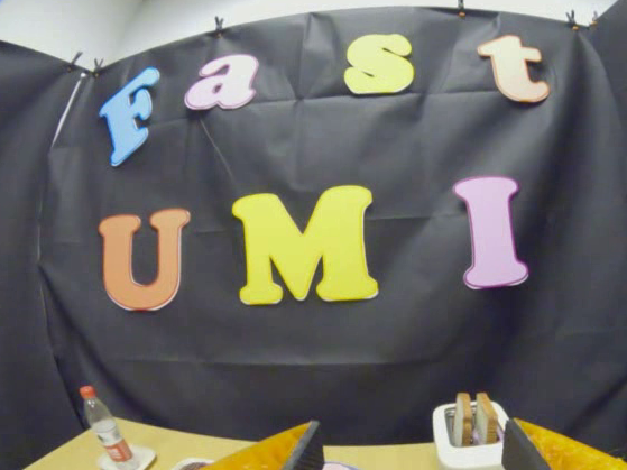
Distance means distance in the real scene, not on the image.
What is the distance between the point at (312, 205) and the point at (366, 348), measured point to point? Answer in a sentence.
The actual distance between the point at (312, 205) and the point at (366, 348) is close to 398 mm.
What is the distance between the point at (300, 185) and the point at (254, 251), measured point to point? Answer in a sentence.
The actual distance between the point at (300, 185) and the point at (254, 251) is close to 211 mm.
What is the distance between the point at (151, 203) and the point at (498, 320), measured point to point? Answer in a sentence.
The actual distance between the point at (151, 203) and the point at (498, 320) is close to 972 mm.
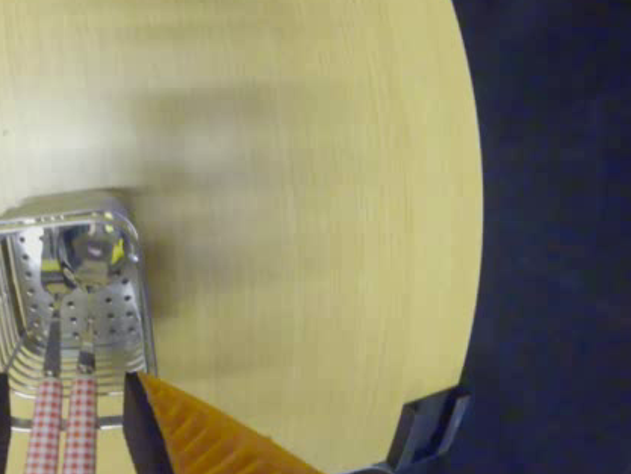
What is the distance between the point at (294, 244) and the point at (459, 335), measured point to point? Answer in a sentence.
The actual distance between the point at (294, 244) and the point at (459, 335) is close to 180 mm.
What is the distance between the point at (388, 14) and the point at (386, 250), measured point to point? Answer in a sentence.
The actual distance between the point at (388, 14) and the point at (386, 250) is close to 172 mm.
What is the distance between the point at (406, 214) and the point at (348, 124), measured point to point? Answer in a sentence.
The actual distance between the point at (406, 214) and the point at (348, 124) is close to 78 mm.
